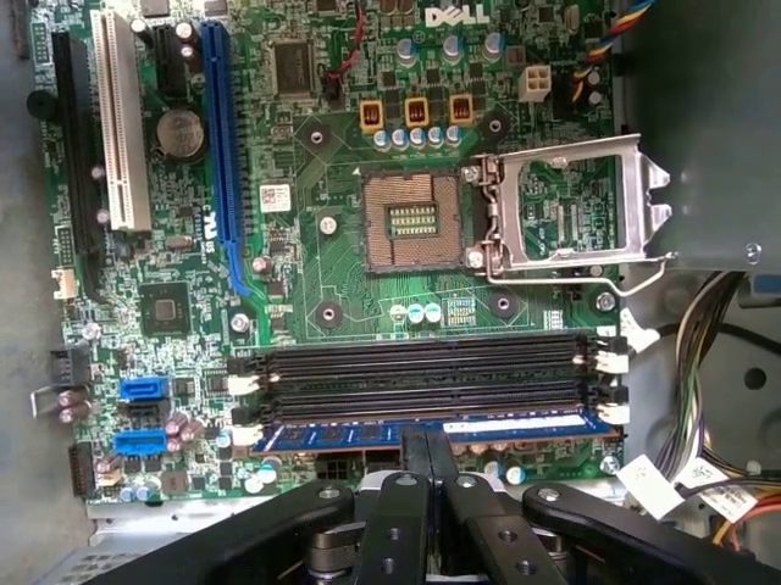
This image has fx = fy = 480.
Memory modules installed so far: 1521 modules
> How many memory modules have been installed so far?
So far, 1521 modules have been installed.
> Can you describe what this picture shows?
A black gripper is at a memory module on a green Dell motherboard inside a computer case, with the processor socket open and empty and loose cables on the right.
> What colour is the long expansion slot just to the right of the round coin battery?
That slot is blue.
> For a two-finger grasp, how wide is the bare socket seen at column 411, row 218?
1.6 in
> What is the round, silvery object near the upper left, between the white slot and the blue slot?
A coin cell battery.
